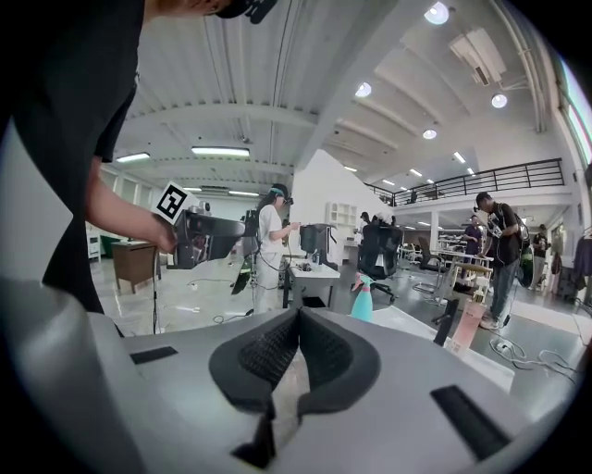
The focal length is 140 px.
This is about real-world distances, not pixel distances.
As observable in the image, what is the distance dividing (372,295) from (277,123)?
3.198 m

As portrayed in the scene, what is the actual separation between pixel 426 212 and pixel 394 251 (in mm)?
5527

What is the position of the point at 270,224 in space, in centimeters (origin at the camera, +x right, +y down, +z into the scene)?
(-25.5, -12.9, 129.8)

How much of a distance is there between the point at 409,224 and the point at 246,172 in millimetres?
8669

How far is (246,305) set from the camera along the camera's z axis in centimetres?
193.6

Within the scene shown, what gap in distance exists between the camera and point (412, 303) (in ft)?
5.152

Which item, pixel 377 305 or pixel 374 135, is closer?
pixel 377 305

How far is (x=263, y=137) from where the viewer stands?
2.372 metres

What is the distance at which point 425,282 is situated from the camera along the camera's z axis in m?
2.430

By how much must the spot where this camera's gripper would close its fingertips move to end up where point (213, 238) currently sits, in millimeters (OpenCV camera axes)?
(-168, -53, 159)

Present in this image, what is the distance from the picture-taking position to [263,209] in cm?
129.9

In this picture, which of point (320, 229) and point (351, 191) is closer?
point (320, 229)

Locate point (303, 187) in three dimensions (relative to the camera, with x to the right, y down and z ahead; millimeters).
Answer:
(153, -1254, 3339)

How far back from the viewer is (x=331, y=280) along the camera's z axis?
4.027 ft

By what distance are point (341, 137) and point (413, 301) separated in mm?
7066

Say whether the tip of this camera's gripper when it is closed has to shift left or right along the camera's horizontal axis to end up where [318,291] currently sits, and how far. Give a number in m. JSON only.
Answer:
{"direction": "right", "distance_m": 0.239}

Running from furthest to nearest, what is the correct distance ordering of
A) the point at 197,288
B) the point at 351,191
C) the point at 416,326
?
the point at 351,191 → the point at 197,288 → the point at 416,326

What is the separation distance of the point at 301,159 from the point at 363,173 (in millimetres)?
6858

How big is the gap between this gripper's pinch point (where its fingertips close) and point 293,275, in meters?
1.133

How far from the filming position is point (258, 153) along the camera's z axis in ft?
9.730

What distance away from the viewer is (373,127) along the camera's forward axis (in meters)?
4.952

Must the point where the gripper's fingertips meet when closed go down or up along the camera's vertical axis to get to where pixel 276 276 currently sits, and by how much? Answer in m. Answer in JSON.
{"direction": "down", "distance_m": 0.324}

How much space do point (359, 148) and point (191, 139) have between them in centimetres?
727.7

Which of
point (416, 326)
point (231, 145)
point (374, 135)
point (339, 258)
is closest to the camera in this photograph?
point (416, 326)

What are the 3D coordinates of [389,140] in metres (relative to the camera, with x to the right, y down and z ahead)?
(4.663, -4.960, 5.473)

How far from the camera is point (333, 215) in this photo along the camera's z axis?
4.218m

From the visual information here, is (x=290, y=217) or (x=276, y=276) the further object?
(x=290, y=217)
